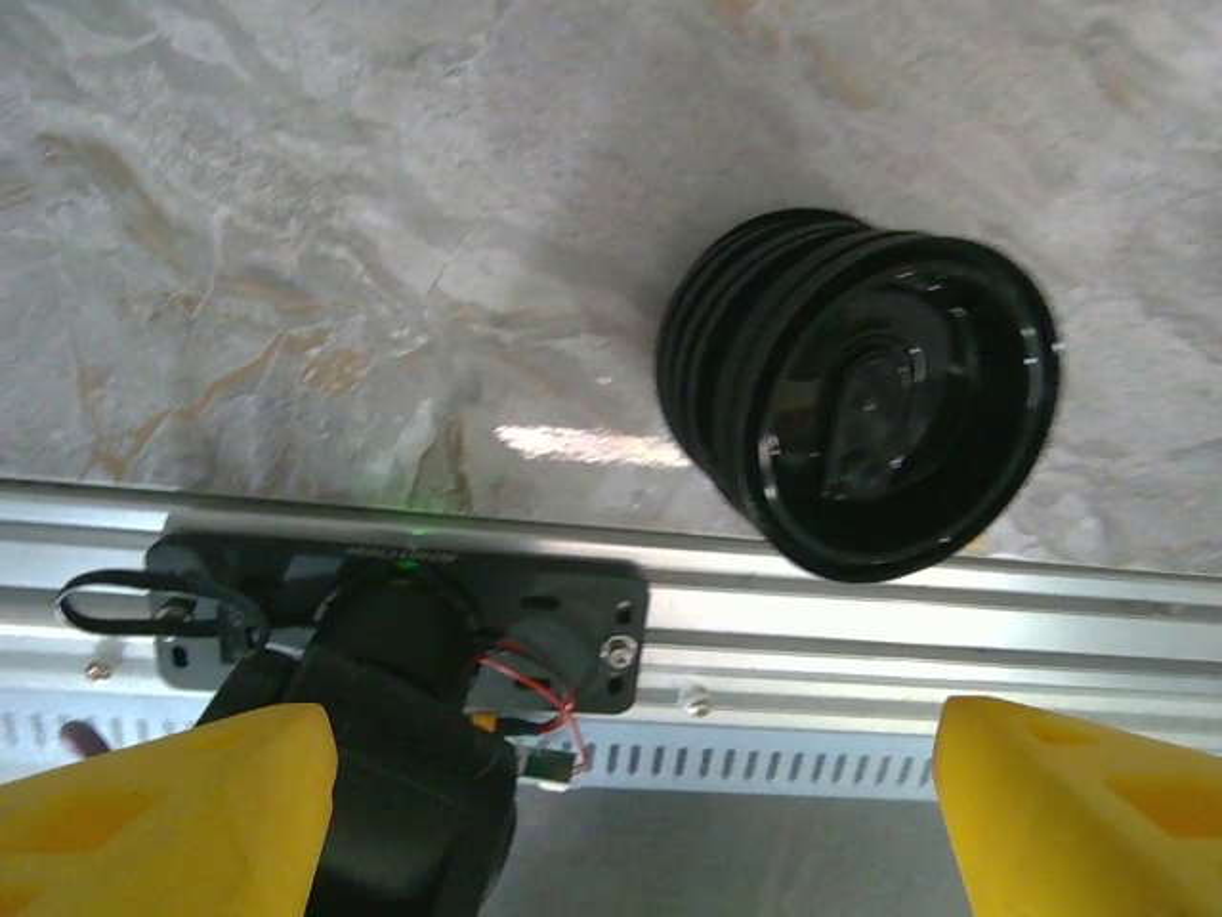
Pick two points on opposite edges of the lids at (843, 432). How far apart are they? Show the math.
Real size: about 8.6 cm
Edges: (813, 571), (888, 230)
Size in the image = sqrt((888 - 813)^2 + (571 - 230)^2) = 349 px
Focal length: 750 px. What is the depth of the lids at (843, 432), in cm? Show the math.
Distance = focal length * real size / size in the image = 750 * 8.6 / 349 = 18.5 cm
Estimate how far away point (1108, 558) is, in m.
0.323
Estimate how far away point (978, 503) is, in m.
0.202
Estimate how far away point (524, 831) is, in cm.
36.8
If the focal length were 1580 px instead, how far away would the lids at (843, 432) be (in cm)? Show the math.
Distance = focal length * real size / size in the image = 1580 * 8.6 / 349 = 38.9 cm
